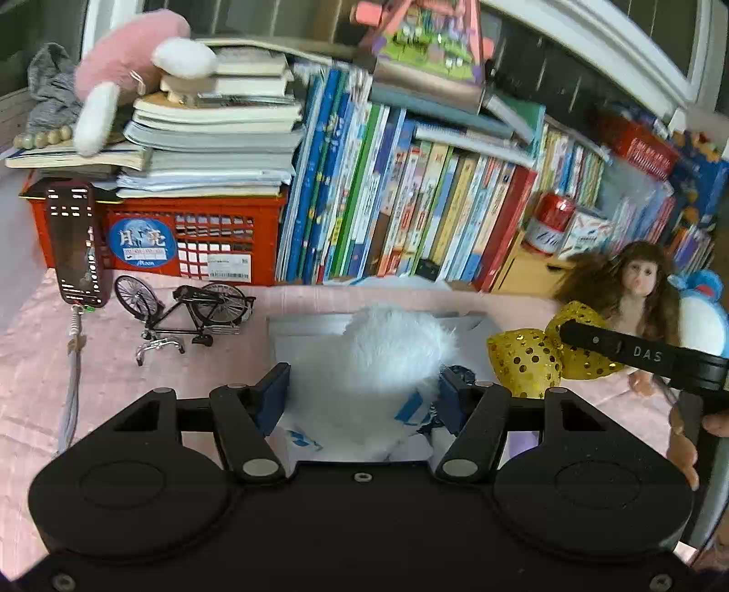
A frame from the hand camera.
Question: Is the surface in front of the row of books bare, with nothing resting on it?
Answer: No, several items are on it.

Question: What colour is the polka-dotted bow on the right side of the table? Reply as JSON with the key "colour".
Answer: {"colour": "yellow"}

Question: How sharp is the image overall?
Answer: The image is somewhat soft, with fine details such as small print smeared.

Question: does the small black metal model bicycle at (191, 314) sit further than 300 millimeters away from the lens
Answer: Yes.

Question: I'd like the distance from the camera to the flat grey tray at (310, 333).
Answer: 391 millimeters.

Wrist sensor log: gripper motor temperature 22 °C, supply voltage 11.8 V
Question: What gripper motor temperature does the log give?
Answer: 22 °C

